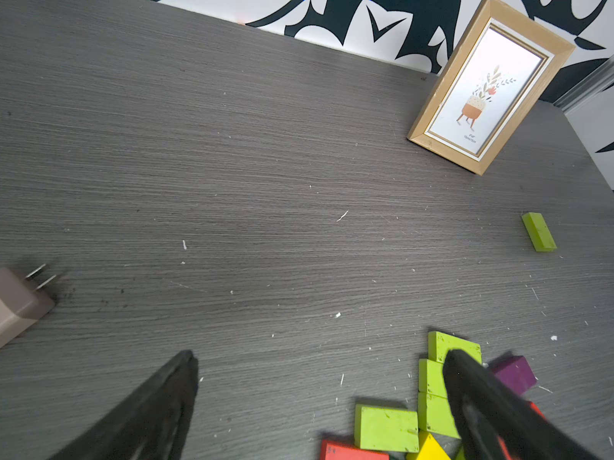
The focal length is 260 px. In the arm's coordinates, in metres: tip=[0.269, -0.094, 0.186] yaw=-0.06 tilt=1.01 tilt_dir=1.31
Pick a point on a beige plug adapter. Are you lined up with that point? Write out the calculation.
Beige plug adapter: pixel (14, 312)
Going straight down, the gripper lands at: (263, 371)
Offset right in the image ~ -0.184 m
Offset up in the image ~ 0.036 m
Image right, in the arm's axes = (cos(yaw), sin(yaw)) = (cos(-0.06), sin(-0.06)) = (0.998, -0.060)
Image up, in the arm's axes = (-sin(yaw), cos(yaw)) = (0.060, 0.998)
Move = offset right * image right + offset up * image up = -0.184 * (0.998, -0.060) + 0.036 * (0.060, 0.998) = (-0.181, 0.047) m
New position = tip + move = (0.269, -0.094) + (-0.181, 0.047) = (0.088, -0.047) m
Length of the move = sqrt((-0.181)**2 + 0.047**2) = 0.187 m
Lined up (within 0.02 m)? 0.187 >= 0.02, so no
